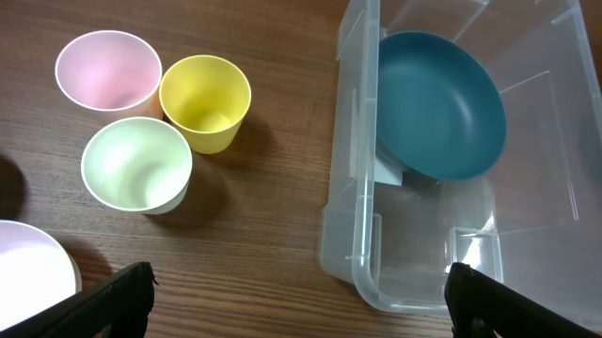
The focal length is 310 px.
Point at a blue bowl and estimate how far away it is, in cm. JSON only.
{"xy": [442, 118], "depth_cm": 41.1}
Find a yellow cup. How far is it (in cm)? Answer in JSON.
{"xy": [205, 88], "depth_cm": 31.1}
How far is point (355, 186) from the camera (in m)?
0.236
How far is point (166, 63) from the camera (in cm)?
35.1
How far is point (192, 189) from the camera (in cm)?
31.7
